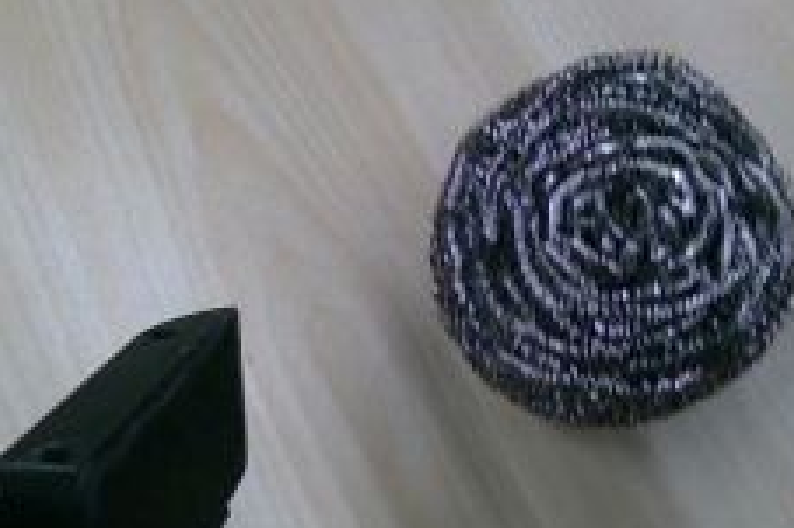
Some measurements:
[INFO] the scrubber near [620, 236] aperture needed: 0.055 m
